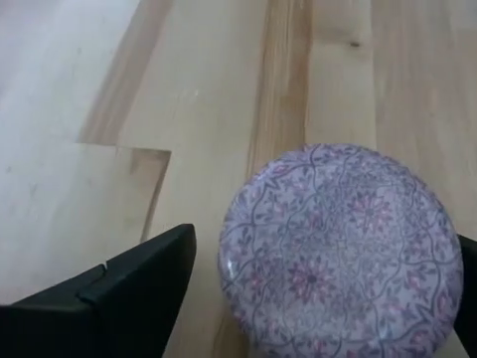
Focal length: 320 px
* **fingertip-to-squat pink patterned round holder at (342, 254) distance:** 3 cm.
